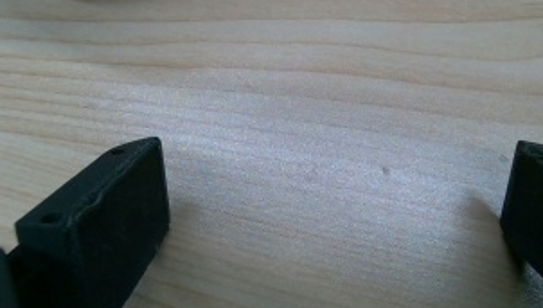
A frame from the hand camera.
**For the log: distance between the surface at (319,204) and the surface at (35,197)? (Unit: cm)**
around 7.4 cm

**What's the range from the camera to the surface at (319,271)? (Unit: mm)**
around 94 mm

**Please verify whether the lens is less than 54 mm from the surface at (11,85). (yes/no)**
no

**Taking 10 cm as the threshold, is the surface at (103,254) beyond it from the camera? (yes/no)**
no

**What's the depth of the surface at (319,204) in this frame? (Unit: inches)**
around 4.0 in

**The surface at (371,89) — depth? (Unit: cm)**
around 11.5 cm

